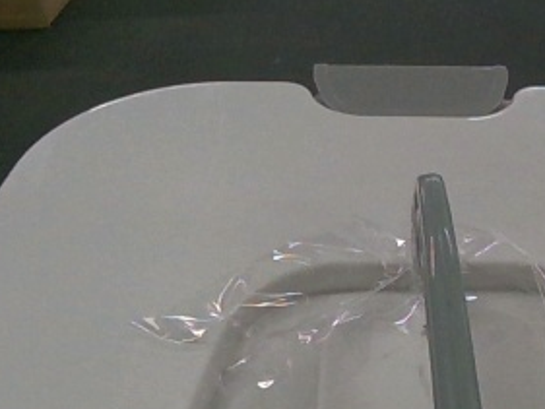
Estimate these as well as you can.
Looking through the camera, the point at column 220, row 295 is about 18.0 cm away.
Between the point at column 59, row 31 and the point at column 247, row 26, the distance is 21.8 cm.
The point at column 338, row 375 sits 15.8 cm from the camera.
